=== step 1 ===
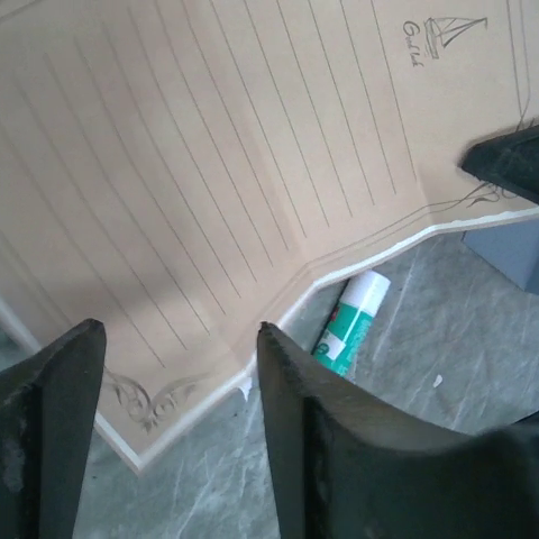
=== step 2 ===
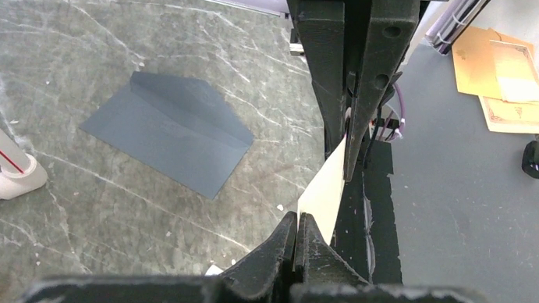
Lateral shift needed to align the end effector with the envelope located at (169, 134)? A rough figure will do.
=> 22 cm to the left.
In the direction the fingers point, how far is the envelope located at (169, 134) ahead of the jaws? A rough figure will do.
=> ~30 cm.
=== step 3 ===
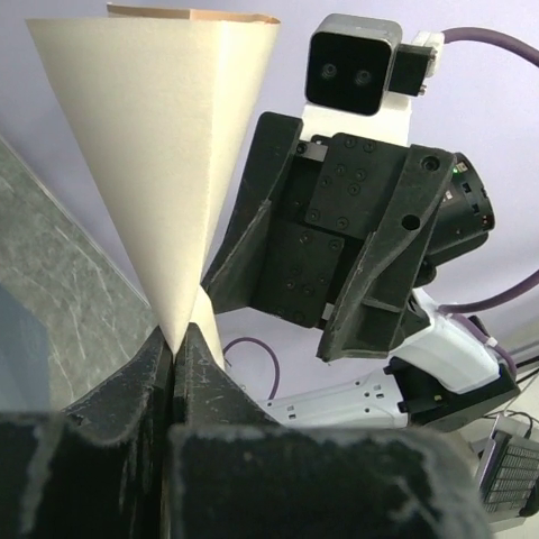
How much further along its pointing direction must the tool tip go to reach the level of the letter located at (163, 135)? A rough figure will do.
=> ~1 cm.
